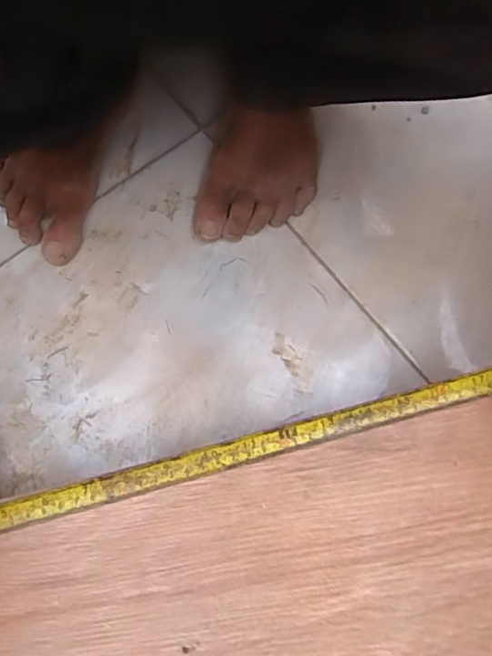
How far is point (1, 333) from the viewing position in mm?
448

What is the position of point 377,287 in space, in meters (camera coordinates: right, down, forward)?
(0.118, -0.037, 0.488)

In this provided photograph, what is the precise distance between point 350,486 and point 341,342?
0.164 meters

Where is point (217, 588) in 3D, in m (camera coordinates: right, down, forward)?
(-0.017, 0.153, 0.314)

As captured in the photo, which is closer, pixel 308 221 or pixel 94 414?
pixel 94 414

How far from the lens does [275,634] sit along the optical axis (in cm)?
31.1

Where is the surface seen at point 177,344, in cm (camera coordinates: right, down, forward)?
(-6.1, 1.4, 45.9)

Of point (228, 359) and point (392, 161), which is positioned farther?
point (392, 161)

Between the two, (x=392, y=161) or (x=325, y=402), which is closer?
(x=325, y=402)

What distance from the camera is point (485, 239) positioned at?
50.2 cm

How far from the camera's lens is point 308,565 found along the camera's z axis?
322mm

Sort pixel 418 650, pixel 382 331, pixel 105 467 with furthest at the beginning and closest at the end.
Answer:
pixel 382 331, pixel 105 467, pixel 418 650

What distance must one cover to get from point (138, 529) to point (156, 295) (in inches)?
8.38

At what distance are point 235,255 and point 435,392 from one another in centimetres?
21.4

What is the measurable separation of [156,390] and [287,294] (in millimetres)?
145

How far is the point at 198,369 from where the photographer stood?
0.456 meters

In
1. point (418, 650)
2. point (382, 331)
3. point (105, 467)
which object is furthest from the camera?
point (382, 331)

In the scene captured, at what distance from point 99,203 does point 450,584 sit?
403mm

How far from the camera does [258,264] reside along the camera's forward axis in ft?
1.581

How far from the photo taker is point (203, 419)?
1.465 feet

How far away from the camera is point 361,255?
49.6 cm

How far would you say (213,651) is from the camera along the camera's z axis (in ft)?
1.004

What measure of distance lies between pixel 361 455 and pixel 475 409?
0.265ft
